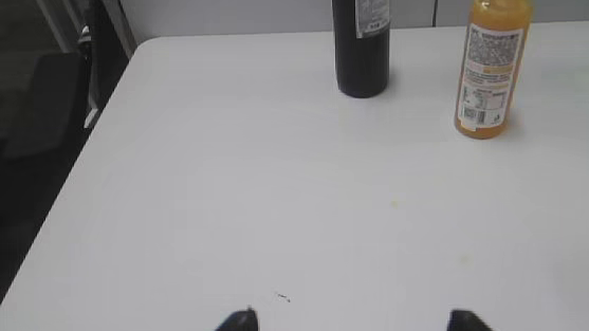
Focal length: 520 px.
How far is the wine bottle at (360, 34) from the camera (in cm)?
53.0
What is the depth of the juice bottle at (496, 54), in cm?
43.8
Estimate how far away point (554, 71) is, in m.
0.596
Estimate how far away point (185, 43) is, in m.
0.656
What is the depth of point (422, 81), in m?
0.594
